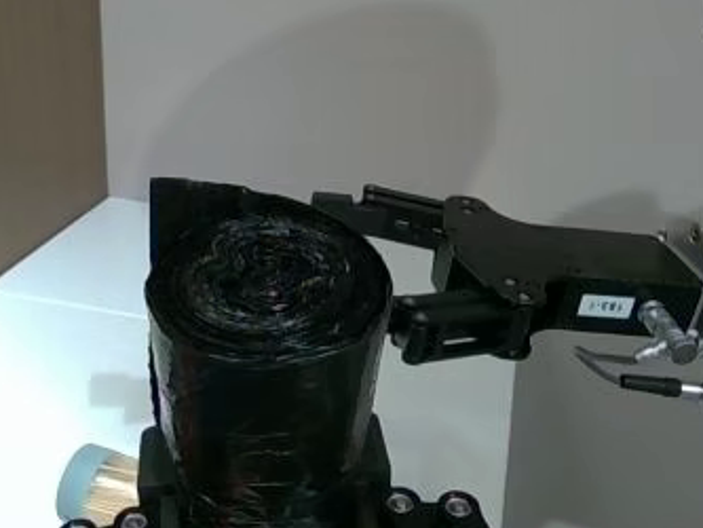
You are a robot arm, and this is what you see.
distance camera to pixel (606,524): 99.7 cm
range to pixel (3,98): 74.3 cm
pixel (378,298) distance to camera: 15.8 cm
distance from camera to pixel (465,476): 58.4 cm
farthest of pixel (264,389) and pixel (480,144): Pixel (480,144)
